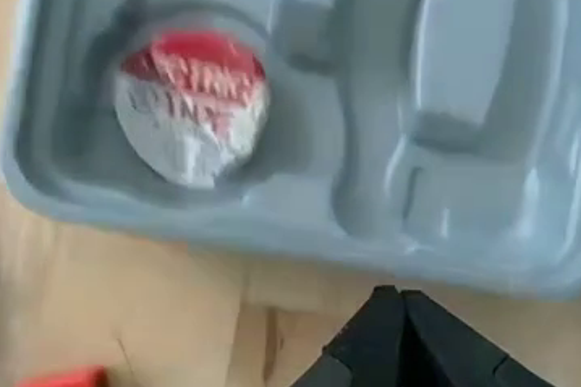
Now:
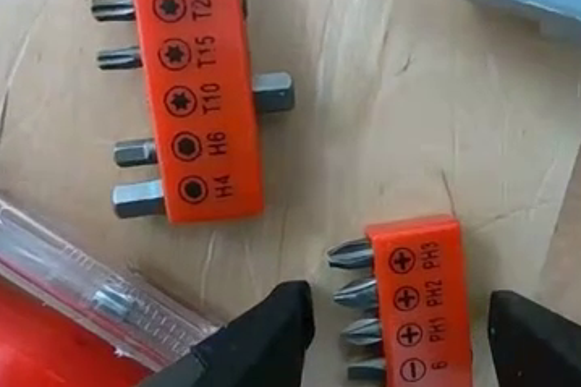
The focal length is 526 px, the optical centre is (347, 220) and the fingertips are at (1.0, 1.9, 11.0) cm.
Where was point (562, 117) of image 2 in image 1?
[220, 285]
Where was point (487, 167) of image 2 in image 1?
[158, 327]
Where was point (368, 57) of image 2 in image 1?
[42, 250]
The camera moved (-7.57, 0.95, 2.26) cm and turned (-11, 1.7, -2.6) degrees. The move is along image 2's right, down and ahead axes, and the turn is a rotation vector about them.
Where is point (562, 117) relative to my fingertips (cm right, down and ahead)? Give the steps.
Same point in image 1: (220, 285)
Lens distortion: small
Corrected for the turn = (220, 285) rotated by (11, -1.7, 2.6) degrees = (203, 178)
Shift in x = 203 − 562 = -359 px
Pixels from centre = 203 − 347 = -144 px
Depth = (focal length × move right − pixels from centre × move ahead) / shift = (526 × (-7.57) − (-144) × 2.26) / (-359) = (-3981.82 − (-325.44)) / (-359) = -3656.38 / (-359) = 10.2 cm
Right of the camera = (x − centre x) × depth / focal length = (562 − 347) × 10.2 / 526 = 4.2 cm
Down from the camera = (y − centre y) × depth / focal length = (117 − 220) × 10.2 / 526 = -2.0 cm
From the fingertips = (right, down, depth) − fingertips = (4.2, -2.0, 10.2) − (1.0, 1.9, 11.0) = (3.2, -3.9, -0.8) cm
Between the fingers? no
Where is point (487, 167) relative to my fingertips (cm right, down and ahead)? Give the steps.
Same point in image 1: (158, 327)
Lens distortion: small
Corrected for the turn = (158, 327) rotated by (11, -1.7, 2.6) degrees = (142, 216)
Shift in x = 142 − 487 = -345 px
Pixels from centre = 142 − 347 = -205 px
Depth = (focal length × move right − pixels from centre × move ahead) / shift = (526 × (-7.57) − (-205) × 2.26) / (-345) = (-3981.82 − (-463.3)) / (-345) = -3518.52 / (-345) = 10.2 cm
Right of the camera = (x − centre x) × depth / focal length = (487 − 347) × 10.2 / 526 = 2.7 cm
Down from the camera = (y − centre y) × depth / focal length = (167 − 220) × 10.2 / 526 = -1.0 cm
From the fingertips = (right, down, depth) − fingertips = (2.7, -1.0, 10.2) − (1.0, 1.9, 11.0) = (1.7, -2.9, -0.8) cm
Between the fingers? no
